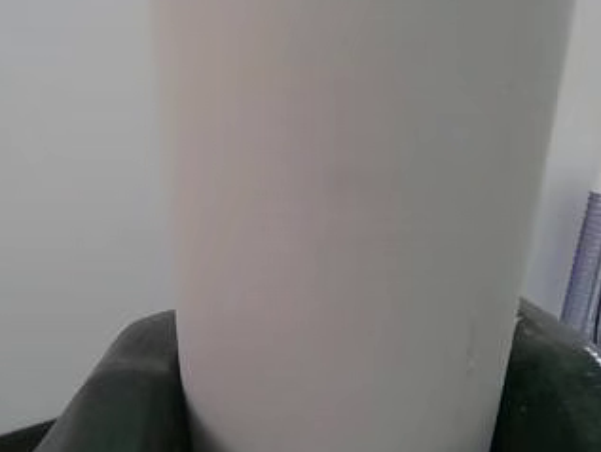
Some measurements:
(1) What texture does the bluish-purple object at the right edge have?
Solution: Fine, closely spaced ridges
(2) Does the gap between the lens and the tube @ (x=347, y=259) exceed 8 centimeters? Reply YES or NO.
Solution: NO
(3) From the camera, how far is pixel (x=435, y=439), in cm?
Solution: 6.6 centimeters
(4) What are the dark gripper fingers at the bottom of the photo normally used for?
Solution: They are used to grasp and hold objects.
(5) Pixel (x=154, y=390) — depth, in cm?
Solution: 6.9 centimeters
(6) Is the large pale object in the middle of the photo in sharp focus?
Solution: No, it looks soft and blurry.
